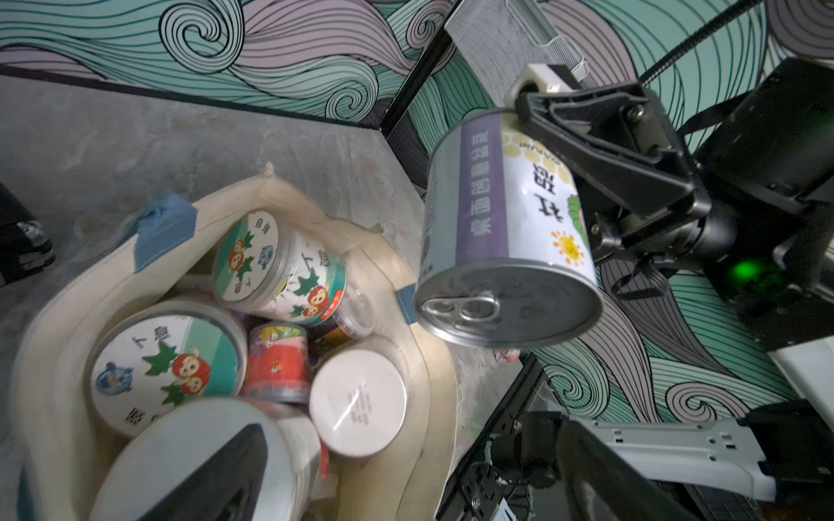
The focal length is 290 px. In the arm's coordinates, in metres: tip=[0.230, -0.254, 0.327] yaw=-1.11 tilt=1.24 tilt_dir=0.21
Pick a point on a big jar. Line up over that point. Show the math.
Big jar: pixel (509, 226)
Going straight down, the gripper lands at: (304, 466)
Gap right in the picture ≈ 0.010 m
Gap up in the picture ≈ 0.056 m
Picture right, in the arm's axes = (cos(yaw), sin(yaw)) = (cos(-1.11), sin(-1.11)) = (0.445, -0.896)
Picture up, in the arm's axes = (-sin(yaw), cos(yaw)) = (0.896, 0.445)
Move = gap right · picture right + gap up · picture up = 0.010 · (0.445, -0.896) + 0.056 · (0.896, 0.445) = (0.055, 0.016) m
Goal = tip + move = (0.230, -0.254) + (0.055, 0.016) = (0.285, -0.238) m
Distance to move = √(0.055² + 0.016²) = 0.057 m
Lined up before moving (within 0.02 m)? 0.057 ≥ 0.02, so no
